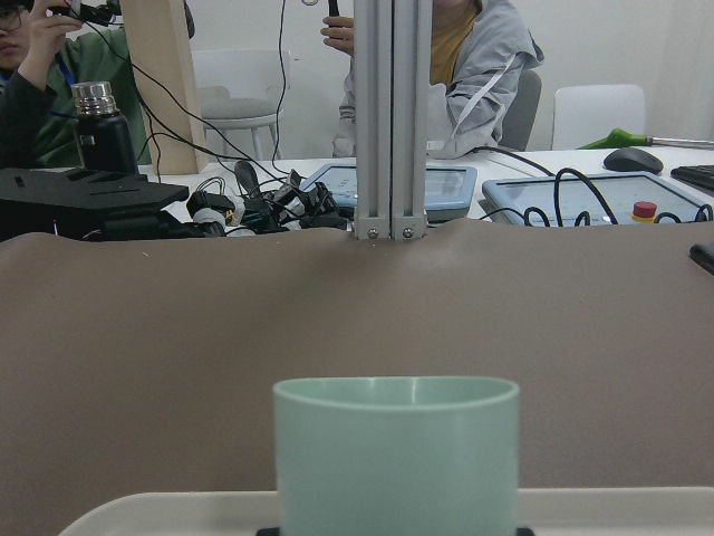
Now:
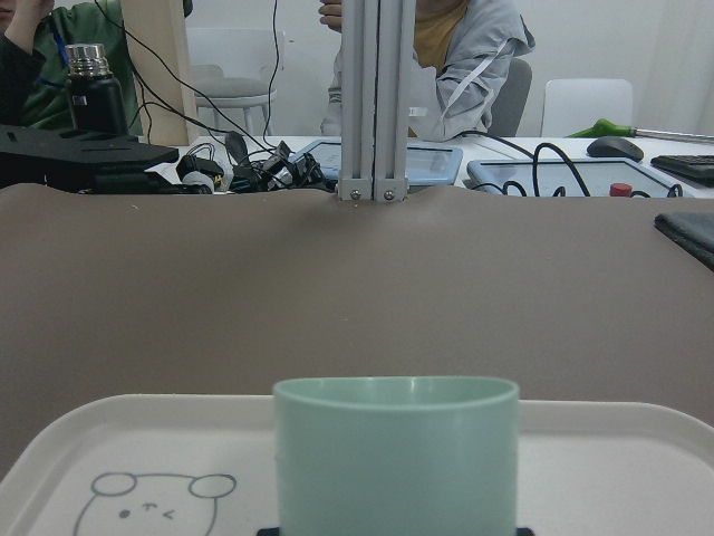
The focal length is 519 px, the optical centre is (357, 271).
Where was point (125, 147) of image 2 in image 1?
[134, 188]
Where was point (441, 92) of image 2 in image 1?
[451, 109]
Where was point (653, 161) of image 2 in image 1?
[673, 172]
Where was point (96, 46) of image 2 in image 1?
[102, 84]
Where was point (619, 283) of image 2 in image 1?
[661, 328]
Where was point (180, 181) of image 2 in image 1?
[190, 219]
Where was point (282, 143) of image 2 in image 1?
[293, 172]
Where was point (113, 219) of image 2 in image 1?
[123, 270]
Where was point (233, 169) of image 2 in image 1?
[244, 202]
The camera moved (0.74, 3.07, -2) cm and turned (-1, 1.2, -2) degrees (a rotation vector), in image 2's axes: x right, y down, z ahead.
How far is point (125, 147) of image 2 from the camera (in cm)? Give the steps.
Match in image 1: (134, 188)
Lens distortion: small
With the camera's turn undone = (134, 188) rotated by (1, -1.2, 2) degrees = (124, 170)
Disparity in y = 170 − 147 = 23 px
Pixels from centre = 170 − 271 = -101 px
Depth = (focal length × move down − pixels from centre × move ahead) / disparity = (519 × 3.07 − (-101) × (-2)) / 23 = (1593.33 − 202) / 23 = 1391.33 / 23 = 60.5 cm
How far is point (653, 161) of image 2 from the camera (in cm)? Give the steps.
Match in image 1: (673, 172)
Lens distortion: small
With the camera's turn undone = (673, 172) rotated by (1, -1.2, 2) degrees = (663, 175)
Disparity in y = 175 − 161 = 14 px
Pixels from centre = 175 − 271 = -96 px
Depth = (focal length × move down − pixels from centre × move ahead) / disparity = (519 × 3.07 − (-96) × (-2)) / 14 = (1593.33 − 192) / 14 = 1401.33 / 14 = 100.1 cm
